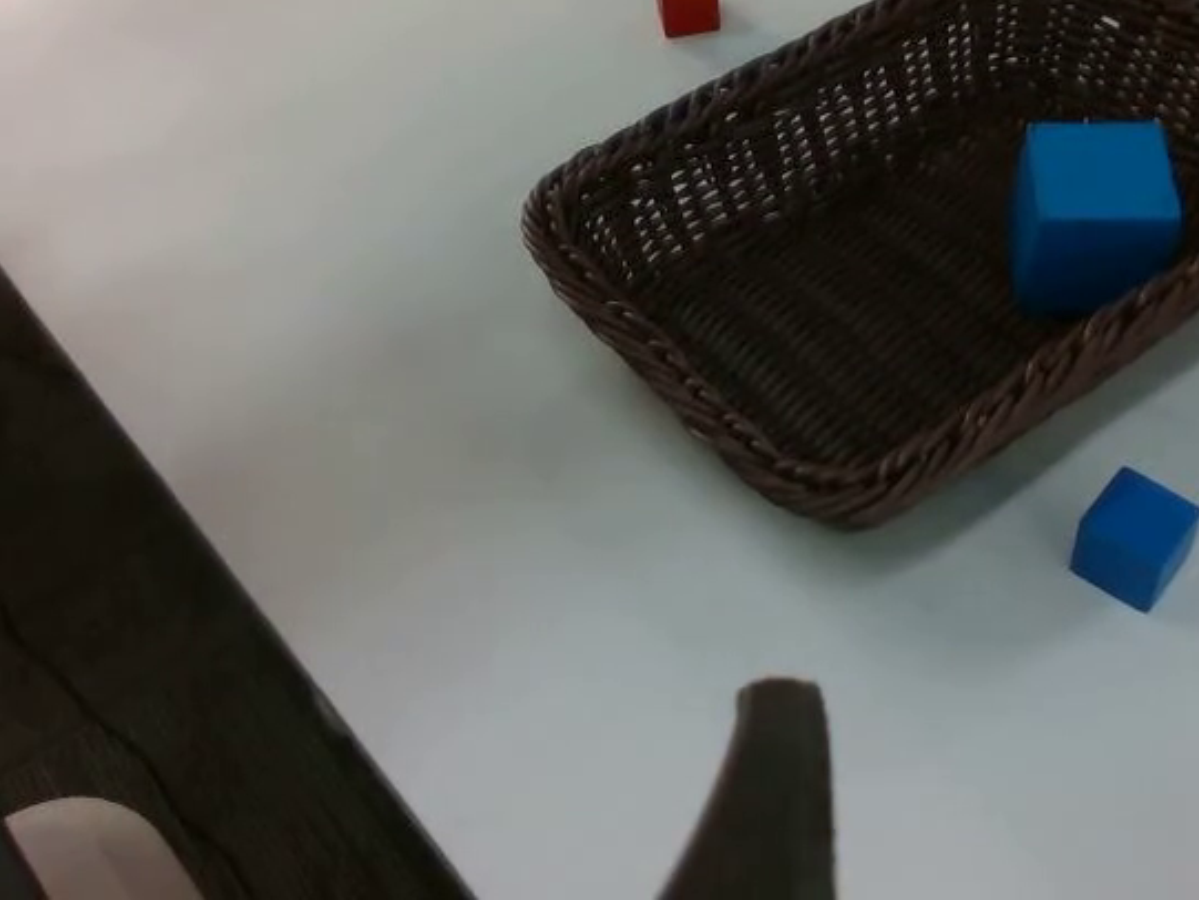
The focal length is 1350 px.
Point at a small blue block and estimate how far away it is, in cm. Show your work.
Location: (1138, 528)
Endpoints: (1104, 591), (1162, 486)
Size in pixels = sqrt((1162 - 1104)^2 + (591 - 486)^2) = 120 px
True size: about 4.0 cm
Distance from the camera = focal length * true size / size in pixels = 1350 * 4.0 / 120 = 45.0 cm
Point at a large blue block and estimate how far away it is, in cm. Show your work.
Location: (1093, 196)
Endpoints: (1013, 218), (1180, 218)
Size in pixels = 1180 - 1013 = 167 px
True size: about 6.1 cm
Distance from the camera = focal length * true size / size in pixels = 1350 * 6.1 / 167 = 49.3 cm
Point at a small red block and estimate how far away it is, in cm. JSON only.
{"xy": [690, 12], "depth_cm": 67.2}
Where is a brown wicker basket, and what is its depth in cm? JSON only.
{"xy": [783, 244], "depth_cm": 56.0}
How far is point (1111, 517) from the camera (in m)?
0.439
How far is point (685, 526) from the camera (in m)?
0.482
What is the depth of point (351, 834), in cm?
120.5
